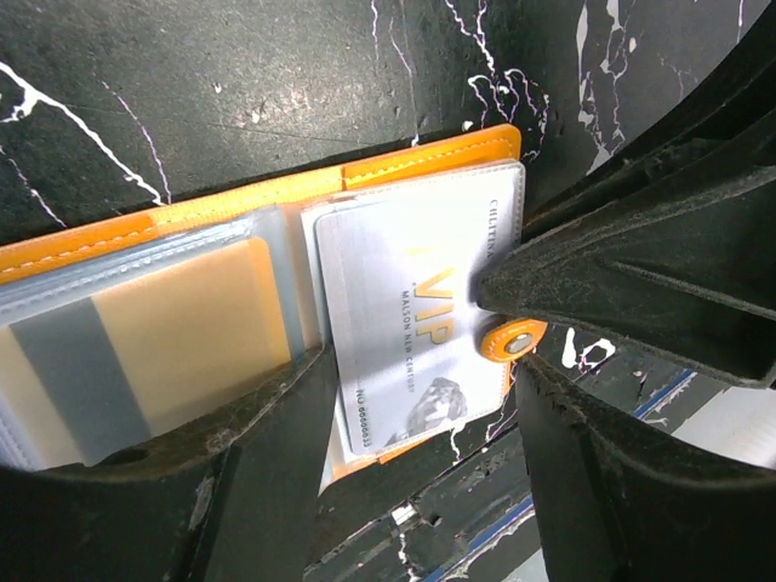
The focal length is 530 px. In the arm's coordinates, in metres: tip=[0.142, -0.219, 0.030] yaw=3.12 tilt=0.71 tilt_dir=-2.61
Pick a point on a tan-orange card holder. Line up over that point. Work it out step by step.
Tan-orange card holder: pixel (228, 200)
Spot straight below the gripper: (409, 348)
Error right in the image ~ -0.040 m
Error up in the image ~ 0.051 m
Image right, in the arm's axes = (cos(yaw), sin(yaw)) = (cos(3.12), sin(3.12)) = (-1.000, 0.022)
Image up, in the arm's axes = (-sin(yaw), cos(yaw)) = (-0.022, -1.000)
Move = error right * image right + error up * image up = -0.040 * (-1.000, 0.022) + 0.051 * (-0.022, -1.000) = (0.039, -0.052) m
New position = tip + move = (0.142, -0.219) + (0.039, -0.052) = (0.181, -0.271) m
Distance to move = sqrt(0.039**2 + (-0.052)**2) = 0.065 m
Lined up to begin with (within 0.02 m)? 0.065 >= 0.02, so no
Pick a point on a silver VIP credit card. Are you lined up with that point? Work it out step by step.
Silver VIP credit card: pixel (410, 321)
Spot straight below the gripper: (409, 348)
Error right in the image ~ 0.001 m
Error up in the image ~ 0.010 m
Image right, in the arm's axes = (cos(yaw), sin(yaw)) = (cos(3.12), sin(3.12)) = (-1.000, 0.022)
Image up, in the arm's axes = (-sin(yaw), cos(yaw)) = (-0.022, -1.000)
Move = error right * image right + error up * image up = 0.001 * (-1.000, 0.022) + 0.010 * (-0.022, -1.000) = (-0.001, -0.010) m
New position = tip + move = (0.142, -0.219) + (-0.001, -0.010) = (0.141, -0.229) m
Distance to move = sqrt((-0.001)**2 + (-0.010)**2) = 0.010 m
Lined up (within 0.02 m)? 0.010 < 0.02, so yes
